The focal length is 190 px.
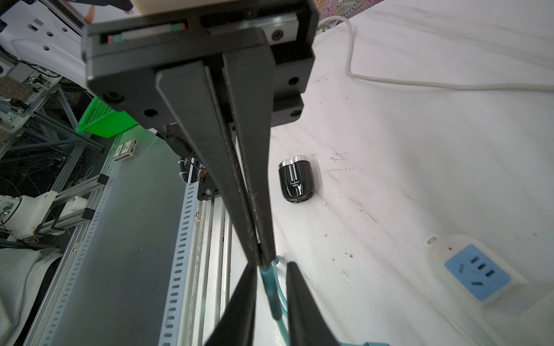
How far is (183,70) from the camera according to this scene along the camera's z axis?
6.7 cm

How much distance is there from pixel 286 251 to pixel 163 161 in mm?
440

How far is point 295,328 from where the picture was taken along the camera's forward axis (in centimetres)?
6.4

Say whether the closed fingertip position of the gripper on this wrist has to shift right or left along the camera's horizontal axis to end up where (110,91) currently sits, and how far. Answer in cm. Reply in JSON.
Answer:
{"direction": "left", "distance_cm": 5.7}

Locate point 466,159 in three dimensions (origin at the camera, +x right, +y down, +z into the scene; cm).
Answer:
(25.1, -0.8, 24.7)

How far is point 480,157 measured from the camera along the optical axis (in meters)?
0.242

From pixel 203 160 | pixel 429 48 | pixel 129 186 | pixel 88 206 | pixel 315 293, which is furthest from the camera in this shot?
pixel 88 206

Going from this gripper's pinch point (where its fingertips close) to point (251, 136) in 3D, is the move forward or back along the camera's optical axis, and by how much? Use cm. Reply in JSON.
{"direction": "back", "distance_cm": 2.4}

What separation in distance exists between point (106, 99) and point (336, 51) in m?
0.483

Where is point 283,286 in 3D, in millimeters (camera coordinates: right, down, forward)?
(18, 160, 275)

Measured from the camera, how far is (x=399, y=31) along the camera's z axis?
15.31 inches

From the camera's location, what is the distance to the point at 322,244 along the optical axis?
27.7 centimetres

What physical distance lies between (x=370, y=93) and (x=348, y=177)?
161 mm

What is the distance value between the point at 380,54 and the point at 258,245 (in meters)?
0.446

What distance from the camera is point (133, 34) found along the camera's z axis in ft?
0.229

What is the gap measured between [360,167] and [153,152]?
0.588m

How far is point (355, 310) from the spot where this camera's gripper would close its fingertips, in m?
0.200

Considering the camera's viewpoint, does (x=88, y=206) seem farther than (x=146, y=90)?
Yes

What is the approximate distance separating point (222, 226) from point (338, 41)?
0.463m

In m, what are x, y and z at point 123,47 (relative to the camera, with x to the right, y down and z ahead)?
(-0.052, -0.039, 0.068)

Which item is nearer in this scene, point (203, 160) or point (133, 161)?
point (203, 160)

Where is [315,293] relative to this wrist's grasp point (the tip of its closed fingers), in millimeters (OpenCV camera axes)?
(59, 106, 159)

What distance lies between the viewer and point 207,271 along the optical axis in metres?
0.342

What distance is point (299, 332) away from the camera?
61 millimetres

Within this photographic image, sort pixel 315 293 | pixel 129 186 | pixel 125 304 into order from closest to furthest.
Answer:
pixel 315 293 < pixel 125 304 < pixel 129 186

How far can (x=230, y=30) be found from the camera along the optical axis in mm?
74

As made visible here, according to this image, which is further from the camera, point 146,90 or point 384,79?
point 384,79
